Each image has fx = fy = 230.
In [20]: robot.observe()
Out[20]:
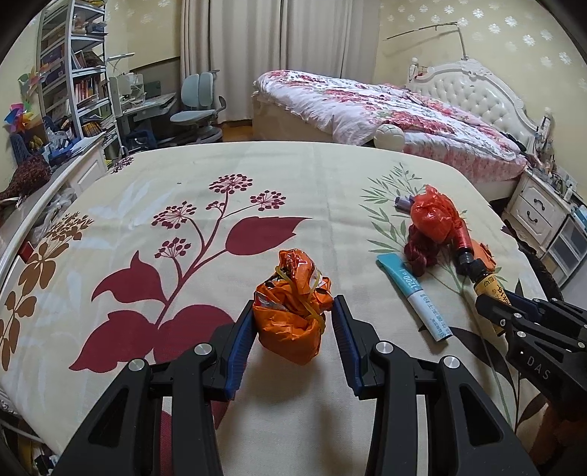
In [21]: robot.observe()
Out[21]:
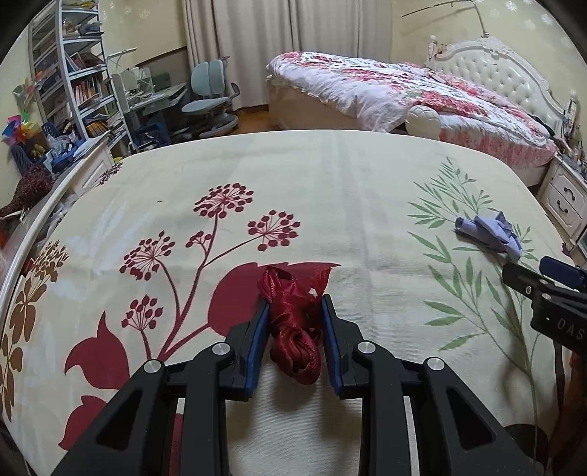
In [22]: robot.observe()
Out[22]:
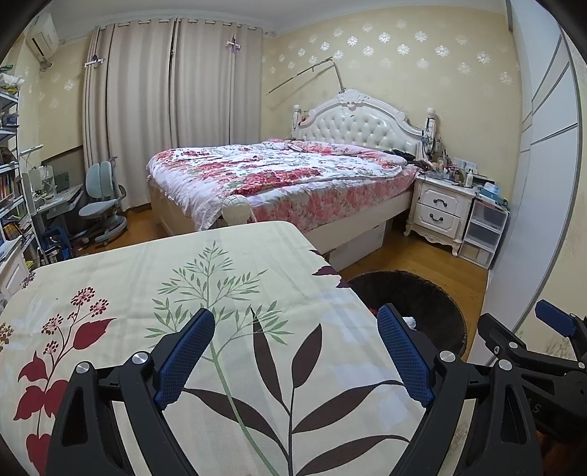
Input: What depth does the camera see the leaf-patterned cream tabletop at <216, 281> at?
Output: 34.0 cm
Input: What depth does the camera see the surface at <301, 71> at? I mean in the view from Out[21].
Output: 100.9 cm
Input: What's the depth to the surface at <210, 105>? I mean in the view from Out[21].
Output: 175.4 cm
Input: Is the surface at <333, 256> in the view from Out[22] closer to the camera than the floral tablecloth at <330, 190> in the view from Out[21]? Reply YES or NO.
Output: NO
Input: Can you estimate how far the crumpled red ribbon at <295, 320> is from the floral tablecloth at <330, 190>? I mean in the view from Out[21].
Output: 14.0 cm
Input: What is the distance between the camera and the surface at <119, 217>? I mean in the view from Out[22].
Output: 206.2 cm
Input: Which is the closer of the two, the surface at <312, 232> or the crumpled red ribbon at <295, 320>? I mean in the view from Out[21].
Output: the crumpled red ribbon at <295, 320>
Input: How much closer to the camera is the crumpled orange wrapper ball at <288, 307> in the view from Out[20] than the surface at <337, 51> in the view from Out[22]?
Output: 207.4 cm
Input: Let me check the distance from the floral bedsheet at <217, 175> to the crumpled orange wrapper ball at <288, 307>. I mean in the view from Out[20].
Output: 26.2 cm
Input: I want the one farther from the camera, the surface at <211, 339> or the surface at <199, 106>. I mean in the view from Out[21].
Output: the surface at <199, 106>
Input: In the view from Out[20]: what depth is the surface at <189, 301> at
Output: 16.2 cm
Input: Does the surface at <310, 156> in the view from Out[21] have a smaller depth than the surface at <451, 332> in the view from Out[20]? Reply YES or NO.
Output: NO
